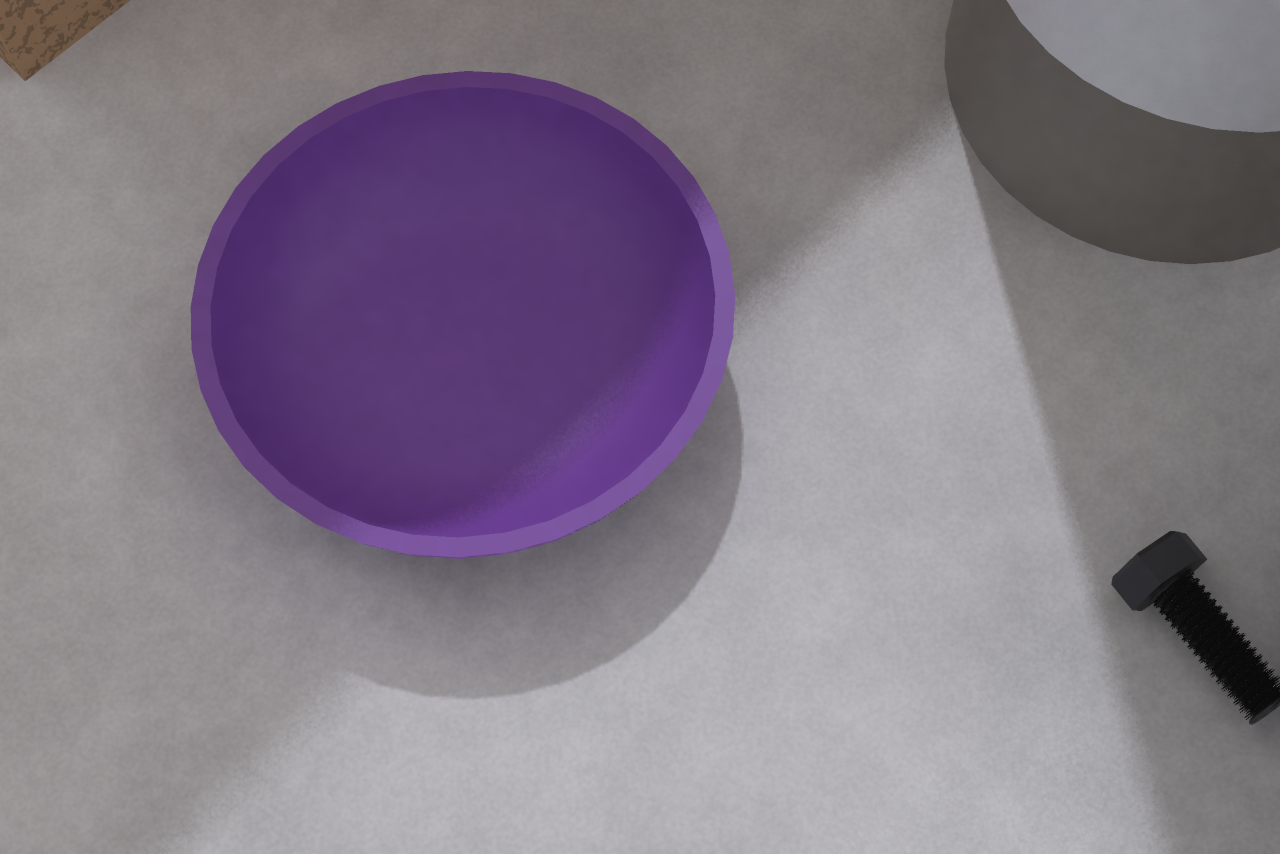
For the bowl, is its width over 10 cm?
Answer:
No
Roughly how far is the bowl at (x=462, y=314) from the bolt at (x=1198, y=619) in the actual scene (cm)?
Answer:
About 12.2 cm, straight-line.
